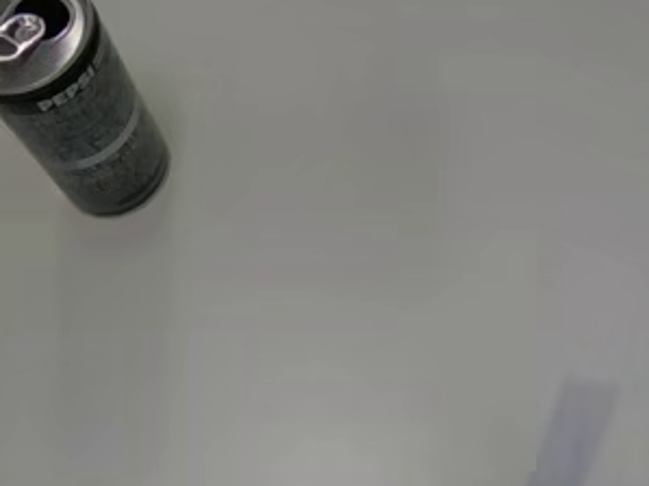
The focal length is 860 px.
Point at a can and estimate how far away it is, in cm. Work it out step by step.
Pixel: (40, 55)
Edges: (14, 129), (119, 59)
Apparent span = √((119 − 14)² + (129 − 59)²) = 126 px
True span ≈ 4.7 cm
Distance = focal length × true span ÷ apparent span = 860 × 4.7 ÷ 126 = 32.1 cm
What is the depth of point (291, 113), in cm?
38.6
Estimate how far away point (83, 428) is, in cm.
36.2
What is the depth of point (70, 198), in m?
0.382
